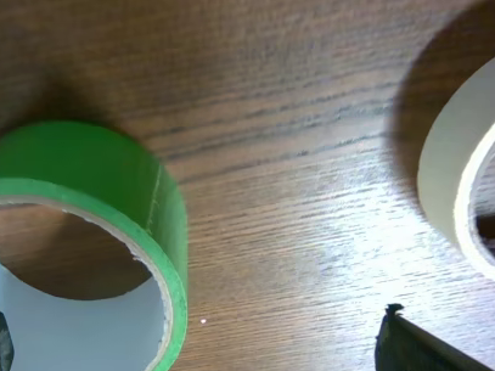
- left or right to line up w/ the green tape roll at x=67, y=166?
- Left
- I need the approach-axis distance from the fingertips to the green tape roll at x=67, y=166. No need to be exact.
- 1 in
